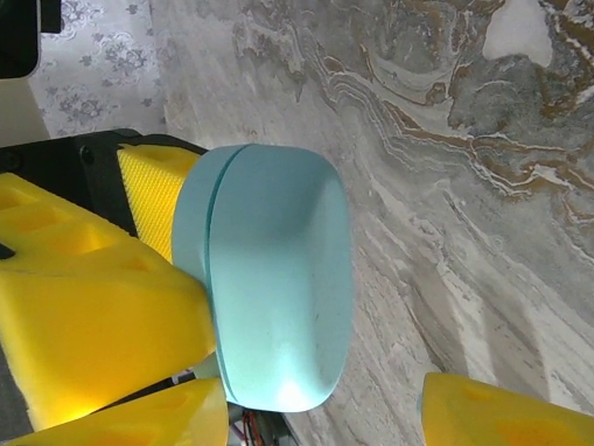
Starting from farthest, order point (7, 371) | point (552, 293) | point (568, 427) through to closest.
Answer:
point (552, 293), point (7, 371), point (568, 427)

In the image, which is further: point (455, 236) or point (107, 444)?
point (455, 236)

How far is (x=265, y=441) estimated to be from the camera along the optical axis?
0.43 metres

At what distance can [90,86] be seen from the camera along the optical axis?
596 millimetres

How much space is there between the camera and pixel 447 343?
16.3cm

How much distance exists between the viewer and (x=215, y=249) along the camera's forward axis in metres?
0.08

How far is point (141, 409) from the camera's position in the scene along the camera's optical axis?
0.08 meters

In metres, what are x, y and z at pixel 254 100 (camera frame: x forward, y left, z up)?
(0.290, 0.026, 0.077)

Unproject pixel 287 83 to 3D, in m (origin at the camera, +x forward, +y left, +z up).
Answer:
(0.241, 0.005, 0.074)

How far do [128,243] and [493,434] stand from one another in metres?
0.07

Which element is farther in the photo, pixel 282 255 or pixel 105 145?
pixel 105 145

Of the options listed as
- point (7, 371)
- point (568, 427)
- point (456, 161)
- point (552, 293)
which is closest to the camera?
point (568, 427)

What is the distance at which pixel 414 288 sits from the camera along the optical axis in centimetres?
17.5

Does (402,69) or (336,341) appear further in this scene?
(402,69)

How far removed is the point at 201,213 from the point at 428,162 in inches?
3.73

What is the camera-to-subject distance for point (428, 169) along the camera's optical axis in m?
0.15

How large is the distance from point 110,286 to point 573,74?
0.11 meters

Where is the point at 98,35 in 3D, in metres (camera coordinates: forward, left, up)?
(0.578, 0.247, 0.234)

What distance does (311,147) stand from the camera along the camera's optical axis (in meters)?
0.23

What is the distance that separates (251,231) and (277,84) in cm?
18.9

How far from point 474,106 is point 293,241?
80mm

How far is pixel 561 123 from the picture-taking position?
0.346ft
